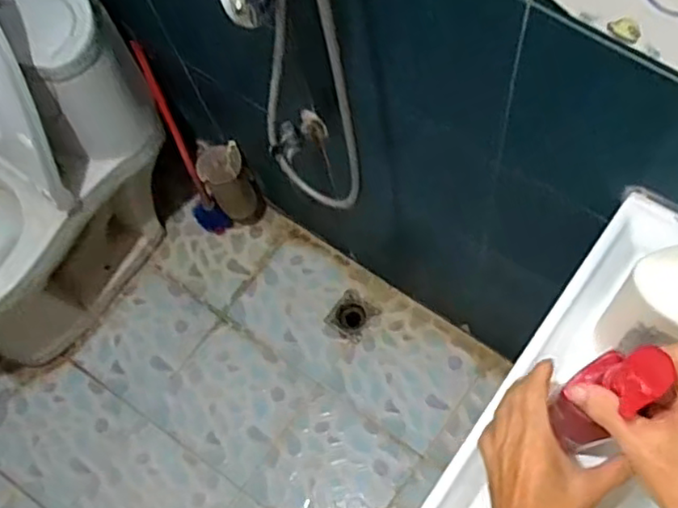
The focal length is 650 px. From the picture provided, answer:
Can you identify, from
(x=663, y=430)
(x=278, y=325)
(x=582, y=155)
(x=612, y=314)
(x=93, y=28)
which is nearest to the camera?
(x=663, y=430)

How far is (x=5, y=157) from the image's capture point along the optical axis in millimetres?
1292

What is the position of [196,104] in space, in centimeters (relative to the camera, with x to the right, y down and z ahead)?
(-28.3, -28.9, 143.5)

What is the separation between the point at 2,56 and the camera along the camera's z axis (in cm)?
108.3

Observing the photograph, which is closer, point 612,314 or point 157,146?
point 612,314

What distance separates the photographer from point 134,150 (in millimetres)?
1399

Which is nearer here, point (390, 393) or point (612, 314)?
point (612, 314)

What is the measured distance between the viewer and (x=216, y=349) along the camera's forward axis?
1.544m

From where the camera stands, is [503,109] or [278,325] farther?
[278,325]

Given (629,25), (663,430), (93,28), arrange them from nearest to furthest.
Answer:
(663,430) → (629,25) → (93,28)

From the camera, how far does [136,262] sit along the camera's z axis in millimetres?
1623

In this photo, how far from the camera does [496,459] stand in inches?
20.73

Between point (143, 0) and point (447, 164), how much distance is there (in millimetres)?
600

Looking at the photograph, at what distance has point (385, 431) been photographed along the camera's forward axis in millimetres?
1421

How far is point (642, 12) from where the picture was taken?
0.550 m

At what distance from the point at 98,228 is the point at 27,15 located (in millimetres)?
529

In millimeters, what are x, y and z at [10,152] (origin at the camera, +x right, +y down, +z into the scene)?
(-581, -167, 1271)

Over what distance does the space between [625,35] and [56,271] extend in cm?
127.8

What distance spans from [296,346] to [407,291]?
0.294 metres

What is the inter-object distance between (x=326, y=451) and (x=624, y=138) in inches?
38.78

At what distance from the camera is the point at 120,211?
5.164 ft

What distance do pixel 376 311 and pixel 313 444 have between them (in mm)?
352

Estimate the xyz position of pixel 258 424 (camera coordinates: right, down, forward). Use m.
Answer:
(-0.182, 0.393, 1.454)
